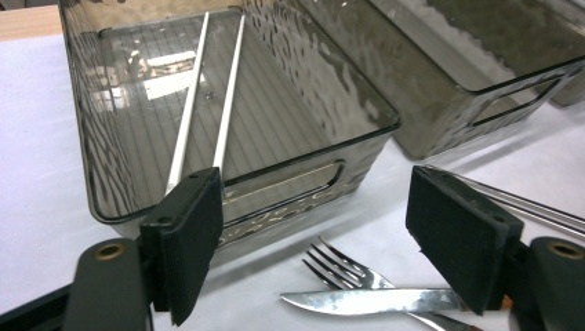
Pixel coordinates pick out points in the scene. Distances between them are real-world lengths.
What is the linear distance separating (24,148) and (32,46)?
0.407 ft

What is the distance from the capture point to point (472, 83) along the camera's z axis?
1.001 feet

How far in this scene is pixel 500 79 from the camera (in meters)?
0.301

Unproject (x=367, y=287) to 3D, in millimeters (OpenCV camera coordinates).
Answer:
(47, 74, 181)

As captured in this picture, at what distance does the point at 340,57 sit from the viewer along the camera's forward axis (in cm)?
19.4

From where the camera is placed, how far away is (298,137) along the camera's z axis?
24.3cm

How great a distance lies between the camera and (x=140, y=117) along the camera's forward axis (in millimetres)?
239

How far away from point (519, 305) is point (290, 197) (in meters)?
0.124

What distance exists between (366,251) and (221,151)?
126 millimetres

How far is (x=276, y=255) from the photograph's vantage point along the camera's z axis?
18.9cm

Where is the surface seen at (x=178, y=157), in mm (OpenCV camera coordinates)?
(-82, -5, 219)

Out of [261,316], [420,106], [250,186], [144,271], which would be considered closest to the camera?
[144,271]

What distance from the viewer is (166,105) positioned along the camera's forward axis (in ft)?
0.812

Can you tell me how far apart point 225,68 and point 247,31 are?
0.063 metres

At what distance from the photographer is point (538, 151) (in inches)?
10.36

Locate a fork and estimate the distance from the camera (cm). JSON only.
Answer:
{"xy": [345, 269], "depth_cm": 18.5}

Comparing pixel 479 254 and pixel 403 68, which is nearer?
pixel 479 254

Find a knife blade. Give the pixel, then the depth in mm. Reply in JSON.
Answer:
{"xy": [373, 301], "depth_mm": 174}

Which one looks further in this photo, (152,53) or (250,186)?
(152,53)
